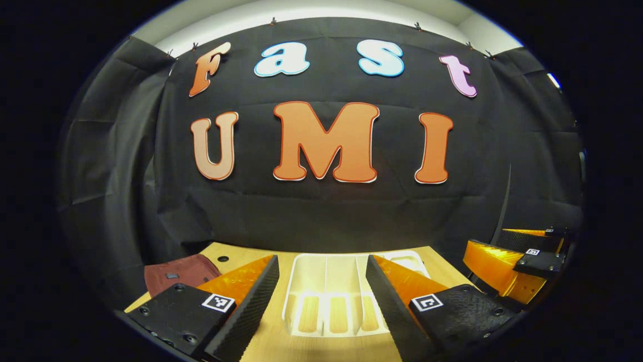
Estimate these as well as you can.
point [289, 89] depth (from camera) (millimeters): 583
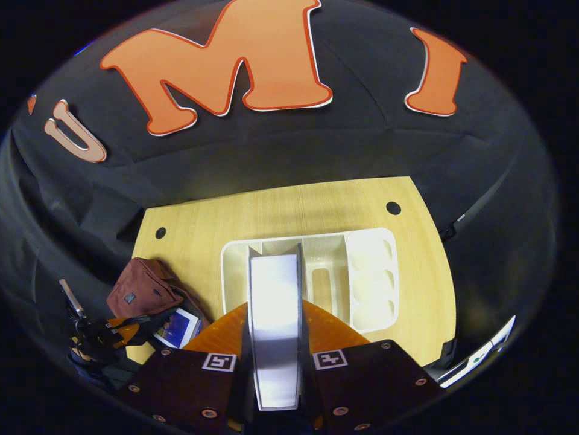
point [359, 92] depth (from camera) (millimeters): 270
